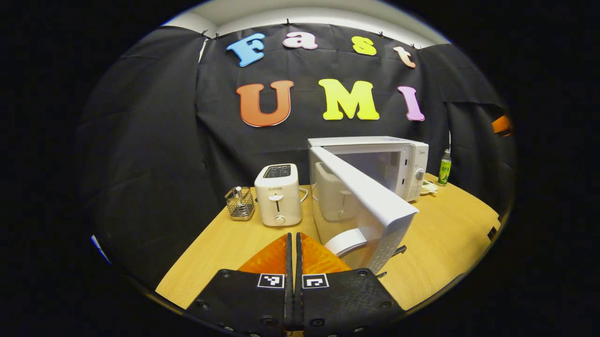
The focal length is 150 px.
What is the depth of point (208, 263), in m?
0.237
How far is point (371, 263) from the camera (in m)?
0.098
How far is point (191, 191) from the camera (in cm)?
61.3
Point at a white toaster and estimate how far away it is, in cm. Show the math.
Pixel: (275, 183)
Edge pixels: (256, 197), (299, 193)
Apparent span = sqrt((299 - 256)**2 + (197 - 193)**2) = 43 px
Physical span ~ 11.0 cm
Distance from the camera = focal length * physical span / apparent span = 150 * 11.0 / 43 = 38.4 cm
